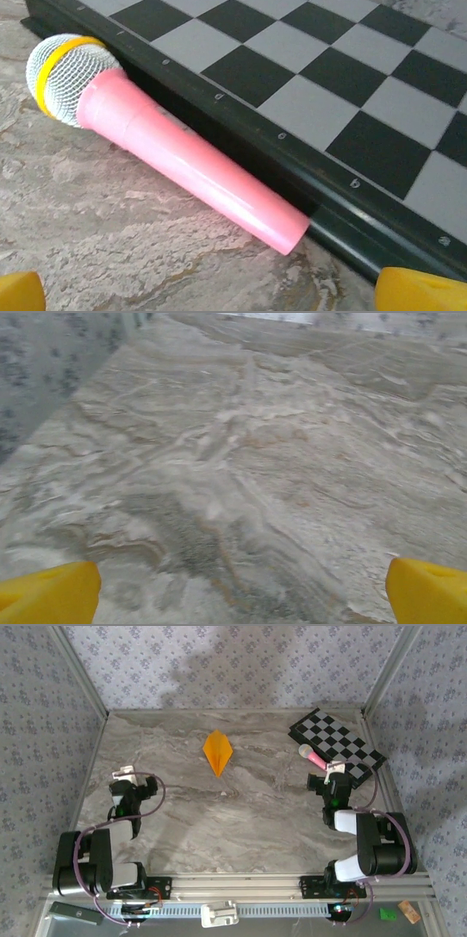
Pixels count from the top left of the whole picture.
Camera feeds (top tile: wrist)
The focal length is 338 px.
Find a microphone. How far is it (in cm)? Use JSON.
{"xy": [172, 146], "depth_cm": 16.9}
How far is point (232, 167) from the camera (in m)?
0.168
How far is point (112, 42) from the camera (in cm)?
19.7
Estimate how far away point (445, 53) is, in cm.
21.5
